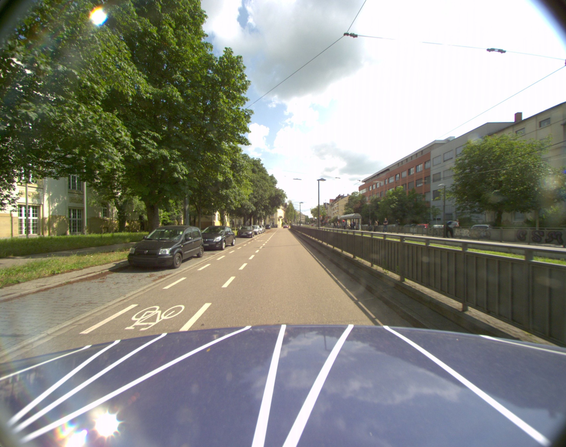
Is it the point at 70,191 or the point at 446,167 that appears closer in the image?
the point at 70,191

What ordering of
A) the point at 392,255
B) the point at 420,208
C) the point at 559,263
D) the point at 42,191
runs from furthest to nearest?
the point at 420,208 → the point at 42,191 → the point at 559,263 → the point at 392,255

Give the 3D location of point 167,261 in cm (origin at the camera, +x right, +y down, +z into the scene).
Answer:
(-390, 120, 664)

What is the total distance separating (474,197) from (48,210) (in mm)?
50432

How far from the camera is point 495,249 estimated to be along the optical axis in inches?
424

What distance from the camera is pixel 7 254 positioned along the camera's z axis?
28.2 feet

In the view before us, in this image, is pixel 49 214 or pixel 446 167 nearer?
pixel 49 214

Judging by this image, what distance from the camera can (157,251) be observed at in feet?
21.8

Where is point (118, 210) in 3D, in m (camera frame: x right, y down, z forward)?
(-22.26, -1.98, 26.67)

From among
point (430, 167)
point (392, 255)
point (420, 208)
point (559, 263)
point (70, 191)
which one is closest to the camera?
point (392, 255)

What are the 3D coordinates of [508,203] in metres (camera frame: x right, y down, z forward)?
(22.51, -2.24, 19.91)

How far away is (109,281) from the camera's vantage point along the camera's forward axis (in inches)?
235

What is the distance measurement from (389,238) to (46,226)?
3634cm

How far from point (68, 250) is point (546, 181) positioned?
34.9 meters

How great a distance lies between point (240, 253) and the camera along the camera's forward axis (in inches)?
460

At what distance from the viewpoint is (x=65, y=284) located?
17.7ft

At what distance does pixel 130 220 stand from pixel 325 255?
37542mm

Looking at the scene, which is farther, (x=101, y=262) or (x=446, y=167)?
(x=446, y=167)

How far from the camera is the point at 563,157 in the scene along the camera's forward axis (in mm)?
27811

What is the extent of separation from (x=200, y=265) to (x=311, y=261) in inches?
186

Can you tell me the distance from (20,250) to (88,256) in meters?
4.02

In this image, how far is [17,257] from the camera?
342 inches

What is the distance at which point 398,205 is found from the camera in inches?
1725
